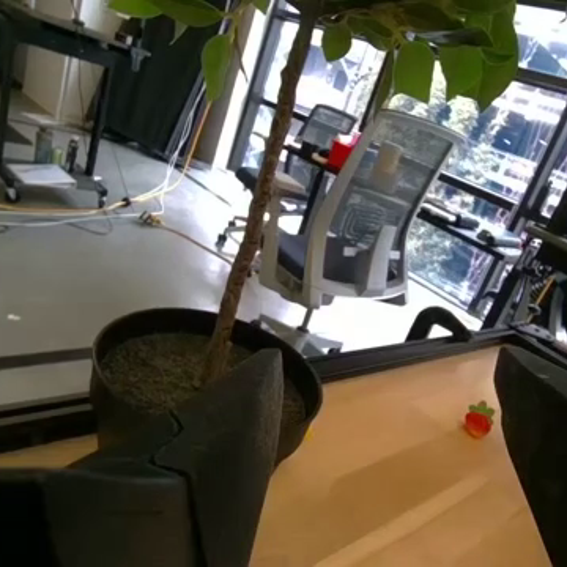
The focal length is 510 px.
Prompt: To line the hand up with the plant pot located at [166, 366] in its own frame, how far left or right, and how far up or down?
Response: Left 4.0 inches, then down 3.1 inches.

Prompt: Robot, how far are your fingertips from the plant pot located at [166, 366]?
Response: 7.7 inches.

